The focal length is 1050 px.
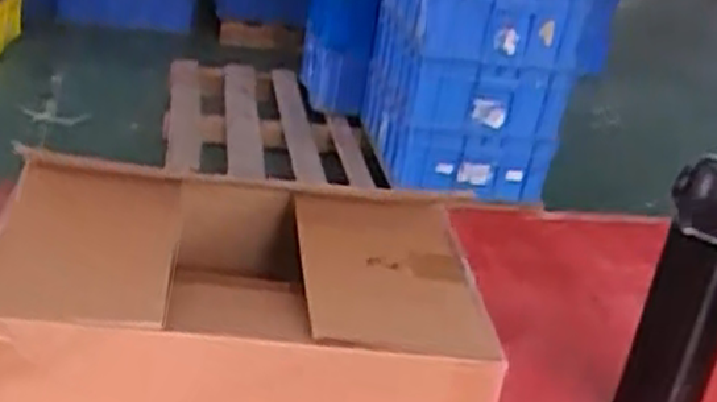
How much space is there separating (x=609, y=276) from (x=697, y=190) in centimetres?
34.3

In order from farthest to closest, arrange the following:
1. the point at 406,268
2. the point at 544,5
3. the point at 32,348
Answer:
the point at 544,5 > the point at 406,268 > the point at 32,348

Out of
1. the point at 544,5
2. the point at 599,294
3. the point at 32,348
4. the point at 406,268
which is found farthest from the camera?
the point at 544,5

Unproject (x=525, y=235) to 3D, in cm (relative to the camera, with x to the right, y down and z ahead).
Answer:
(17.4, 3.6, 111.6)

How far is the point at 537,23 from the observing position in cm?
262.6

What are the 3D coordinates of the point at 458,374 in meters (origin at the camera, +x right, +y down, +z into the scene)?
(0.062, 0.109, 0.661)

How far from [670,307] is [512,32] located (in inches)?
69.71

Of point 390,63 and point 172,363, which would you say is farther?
point 390,63

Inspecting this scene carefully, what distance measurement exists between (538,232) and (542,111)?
1611 mm

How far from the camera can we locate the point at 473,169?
2.852 meters

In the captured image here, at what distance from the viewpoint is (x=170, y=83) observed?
2.866 metres

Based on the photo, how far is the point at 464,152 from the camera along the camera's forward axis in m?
2.805

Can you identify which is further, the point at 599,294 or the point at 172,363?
the point at 599,294

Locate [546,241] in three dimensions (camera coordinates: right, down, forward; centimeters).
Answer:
(19.2, 4.2, 109.6)

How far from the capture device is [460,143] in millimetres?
2761

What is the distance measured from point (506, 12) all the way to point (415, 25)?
0.218 meters

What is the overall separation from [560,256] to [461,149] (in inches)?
67.84

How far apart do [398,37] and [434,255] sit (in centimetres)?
199.6

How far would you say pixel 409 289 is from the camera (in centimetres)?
74.5

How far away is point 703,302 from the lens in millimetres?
776

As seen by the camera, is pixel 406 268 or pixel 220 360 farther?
pixel 406 268

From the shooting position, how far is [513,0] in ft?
8.223

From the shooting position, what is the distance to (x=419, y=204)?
0.807 metres
